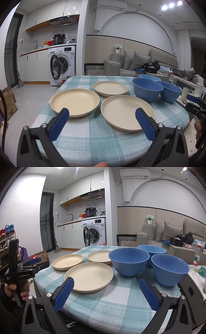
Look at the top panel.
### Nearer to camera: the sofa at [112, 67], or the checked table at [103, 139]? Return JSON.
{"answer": "checked table"}

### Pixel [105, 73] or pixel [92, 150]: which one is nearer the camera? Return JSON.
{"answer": "pixel [92, 150]"}

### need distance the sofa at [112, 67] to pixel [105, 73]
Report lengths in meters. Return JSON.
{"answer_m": 0.48}

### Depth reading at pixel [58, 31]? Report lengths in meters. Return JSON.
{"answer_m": 1.60}

